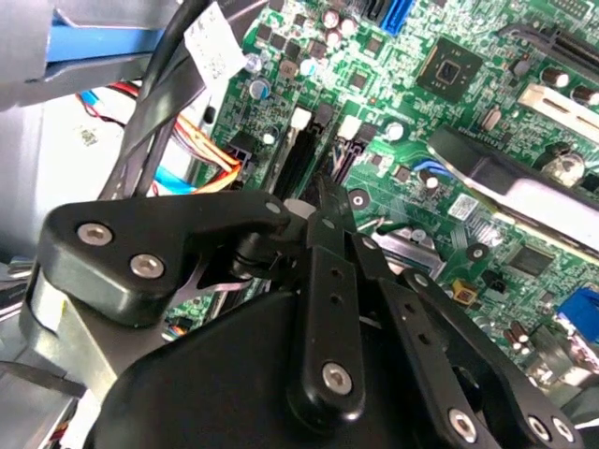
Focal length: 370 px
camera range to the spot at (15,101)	7 cm
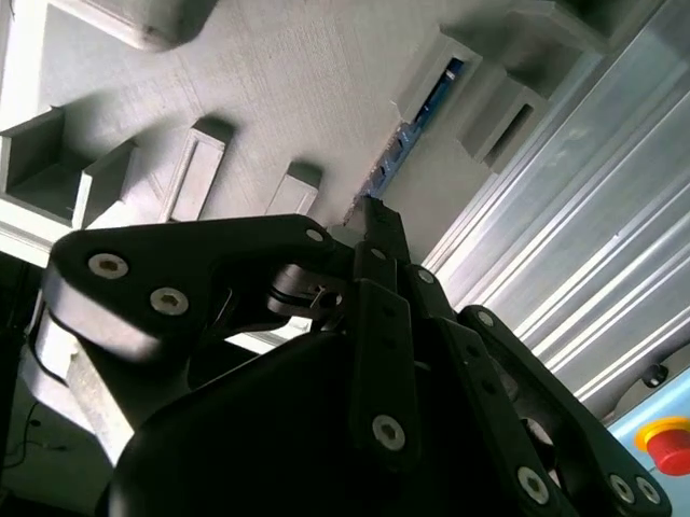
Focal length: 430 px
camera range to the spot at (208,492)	5 cm
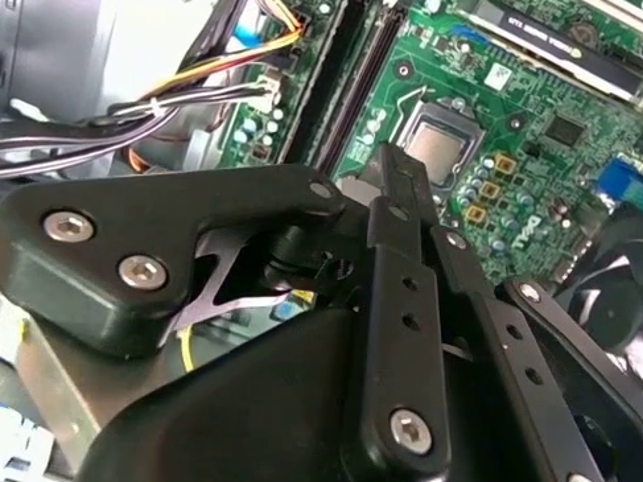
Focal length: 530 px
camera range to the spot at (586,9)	27 cm
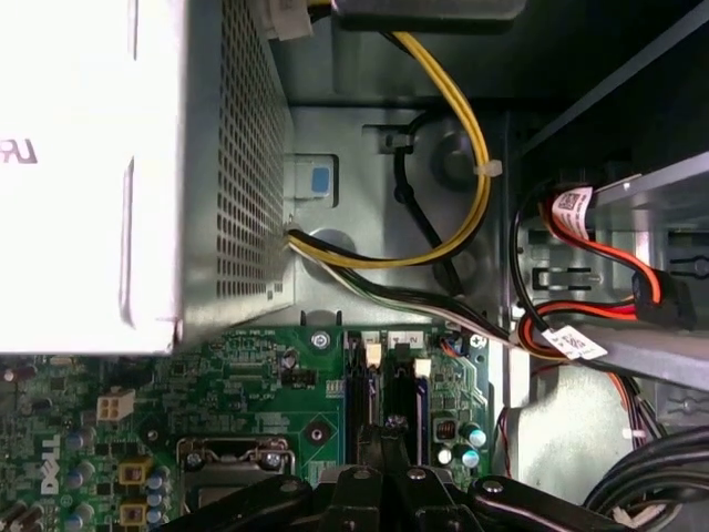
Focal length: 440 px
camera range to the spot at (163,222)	6 cm
